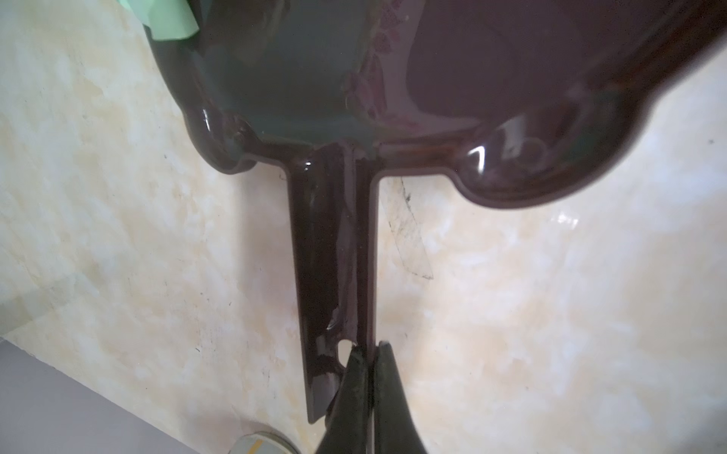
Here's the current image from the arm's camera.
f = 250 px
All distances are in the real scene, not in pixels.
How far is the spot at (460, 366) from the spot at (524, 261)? 0.061 meters
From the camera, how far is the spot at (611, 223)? 0.090 meters
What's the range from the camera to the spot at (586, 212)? 0.091 meters
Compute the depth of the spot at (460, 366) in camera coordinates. 0.127 meters
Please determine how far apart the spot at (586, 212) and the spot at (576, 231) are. 0.007 meters
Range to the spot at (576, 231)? 0.094 meters
